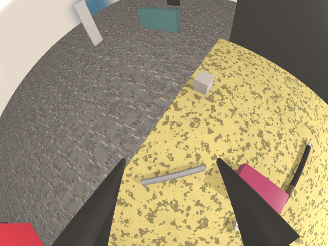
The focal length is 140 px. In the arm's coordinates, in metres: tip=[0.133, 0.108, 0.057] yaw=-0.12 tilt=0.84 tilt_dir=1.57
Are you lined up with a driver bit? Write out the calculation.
Driver bit: pixel (173, 175)
Spot straight below the gripper: (174, 167)
Error right in the image ~ -0.002 m
Error up in the image ~ -0.010 m
Image right, in the arm's axes = (cos(yaw), sin(yaw)) = (cos(-0.12), sin(-0.12)) = (0.993, -0.120)
Image up, in the arm's axes = (-sin(yaw), cos(yaw)) = (0.120, 0.993)
Move = error right * image right + error up * image up = -0.002 * (0.993, -0.120) + (-0.010) * (0.120, 0.993) = (-0.003, -0.010) m
Target = tip + move = (0.133, 0.108) + (-0.003, -0.010) = (0.130, 0.098) m
Distance to move = sqrt((-0.003)**2 + (-0.010)**2) = 0.010 m
Lined up (within 0.02 m)? 0.010 < 0.02, so yes
